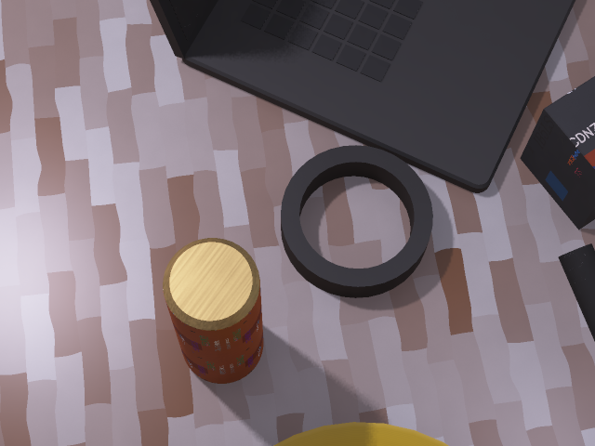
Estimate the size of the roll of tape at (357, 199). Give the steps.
Actual size ≈ 10.4 cm
Endpoints: (357, 145), (357, 297)
Apparent size = 297 - 145 = 152 px
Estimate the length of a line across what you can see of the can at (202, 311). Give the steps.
Actual size ≈ 5.1 cm
Endpoints: (170, 313), (260, 308)
Apparent size = √((260 - 170)² + (313 - 308)²) = 90 px
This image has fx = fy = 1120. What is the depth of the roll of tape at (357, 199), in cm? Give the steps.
Depth = focal length × actual size / apparent size = 1120 × 10.4 / 152 = 76.6 cm
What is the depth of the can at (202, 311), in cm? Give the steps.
Depth = focal length × actual size / apparent size = 1120 × 5.1 / 90 = 63.5 cm
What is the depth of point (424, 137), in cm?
77.6
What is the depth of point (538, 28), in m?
0.809
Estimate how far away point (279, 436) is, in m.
0.712
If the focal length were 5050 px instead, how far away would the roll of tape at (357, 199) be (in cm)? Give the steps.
Depth = focal length × actual size / apparent size = 5050 × 10.4 / 152 = 345.5 cm
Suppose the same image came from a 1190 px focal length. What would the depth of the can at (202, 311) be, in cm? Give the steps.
Depth = focal length × actual size / apparent size = 1190 × 5.1 / 90 = 67.4 cm
